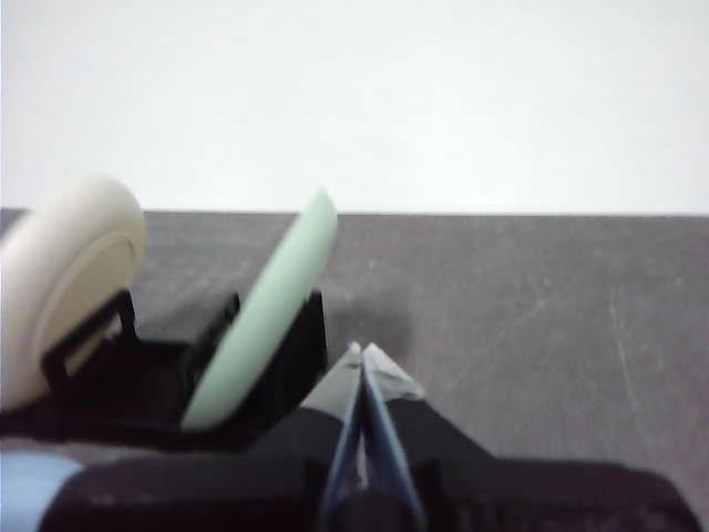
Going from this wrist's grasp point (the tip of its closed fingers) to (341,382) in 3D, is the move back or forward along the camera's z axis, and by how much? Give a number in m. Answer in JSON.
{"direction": "back", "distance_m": 0.026}

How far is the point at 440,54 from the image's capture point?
708mm

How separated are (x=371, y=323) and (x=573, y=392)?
0.658 ft

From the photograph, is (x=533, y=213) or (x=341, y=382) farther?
(x=533, y=213)

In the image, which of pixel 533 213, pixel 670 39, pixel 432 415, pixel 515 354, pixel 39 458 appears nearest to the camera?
pixel 432 415

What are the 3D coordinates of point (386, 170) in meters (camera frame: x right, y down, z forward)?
(0.036, -0.149, 0.787)

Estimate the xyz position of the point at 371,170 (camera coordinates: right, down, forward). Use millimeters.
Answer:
(13, -150, 790)

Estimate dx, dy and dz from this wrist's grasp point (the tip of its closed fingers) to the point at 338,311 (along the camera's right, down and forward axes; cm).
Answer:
(-2.7, 2.6, 40.9)

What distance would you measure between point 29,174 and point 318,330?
753mm

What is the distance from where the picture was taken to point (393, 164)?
2.564 ft

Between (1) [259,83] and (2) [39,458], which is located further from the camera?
(1) [259,83]

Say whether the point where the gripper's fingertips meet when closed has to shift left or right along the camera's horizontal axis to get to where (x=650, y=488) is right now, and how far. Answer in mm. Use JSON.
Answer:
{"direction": "right", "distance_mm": 32}

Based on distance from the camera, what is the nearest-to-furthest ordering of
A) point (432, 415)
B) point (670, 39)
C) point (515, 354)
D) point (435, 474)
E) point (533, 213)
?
point (435, 474) < point (432, 415) < point (515, 354) < point (670, 39) < point (533, 213)

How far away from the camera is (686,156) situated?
718 mm

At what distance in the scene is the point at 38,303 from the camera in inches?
12.54

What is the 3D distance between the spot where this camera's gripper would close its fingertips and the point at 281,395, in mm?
213

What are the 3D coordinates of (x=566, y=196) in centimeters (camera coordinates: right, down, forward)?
(31.0, -10.3, 76.4)

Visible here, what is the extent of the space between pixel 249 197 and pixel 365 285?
345 mm

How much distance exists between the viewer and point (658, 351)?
45.6cm

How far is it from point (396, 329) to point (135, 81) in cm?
59.6

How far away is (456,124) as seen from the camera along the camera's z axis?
74.3 cm

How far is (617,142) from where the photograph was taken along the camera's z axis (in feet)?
2.370

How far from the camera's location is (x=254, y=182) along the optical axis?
2.722 ft

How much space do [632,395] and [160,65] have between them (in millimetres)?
763

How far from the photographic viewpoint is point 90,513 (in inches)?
2.07

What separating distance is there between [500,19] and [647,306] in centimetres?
42.2

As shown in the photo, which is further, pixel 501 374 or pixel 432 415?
pixel 501 374
